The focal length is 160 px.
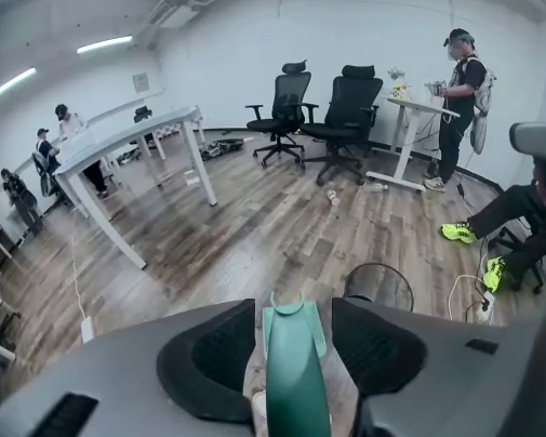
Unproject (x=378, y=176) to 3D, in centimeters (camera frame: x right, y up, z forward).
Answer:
(101.2, 41.1, 135.3)

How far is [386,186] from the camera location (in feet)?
4.122

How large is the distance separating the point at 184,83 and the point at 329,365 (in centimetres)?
602.0

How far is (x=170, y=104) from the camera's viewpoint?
4399 millimetres

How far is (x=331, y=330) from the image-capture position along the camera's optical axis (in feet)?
1.922

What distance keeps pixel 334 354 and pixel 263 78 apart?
3.826m

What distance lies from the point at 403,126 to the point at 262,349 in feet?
9.540

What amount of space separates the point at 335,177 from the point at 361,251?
895 millimetres

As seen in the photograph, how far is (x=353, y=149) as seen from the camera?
210.3 centimetres

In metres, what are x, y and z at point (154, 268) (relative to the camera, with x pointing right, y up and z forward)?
(-0.789, -0.324, 0.947)

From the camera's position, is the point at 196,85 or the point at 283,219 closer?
the point at 283,219

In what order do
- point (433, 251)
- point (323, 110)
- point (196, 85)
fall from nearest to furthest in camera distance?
point (433, 251) → point (323, 110) → point (196, 85)

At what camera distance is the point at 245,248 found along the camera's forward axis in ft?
3.255

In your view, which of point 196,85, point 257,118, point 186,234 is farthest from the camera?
point 196,85

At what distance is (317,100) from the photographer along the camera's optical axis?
7.559 ft

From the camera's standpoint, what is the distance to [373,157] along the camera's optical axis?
1871 mm

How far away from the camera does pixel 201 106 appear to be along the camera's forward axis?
149.64 inches

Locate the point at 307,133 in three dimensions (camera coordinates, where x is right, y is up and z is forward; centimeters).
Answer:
(28.6, 74.0, 129.9)

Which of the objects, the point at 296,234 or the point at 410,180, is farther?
the point at 410,180

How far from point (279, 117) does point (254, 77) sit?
1.646 metres

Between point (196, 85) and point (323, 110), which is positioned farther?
point (196, 85)

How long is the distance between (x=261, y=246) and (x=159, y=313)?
689 millimetres

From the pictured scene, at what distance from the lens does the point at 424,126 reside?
1547 millimetres
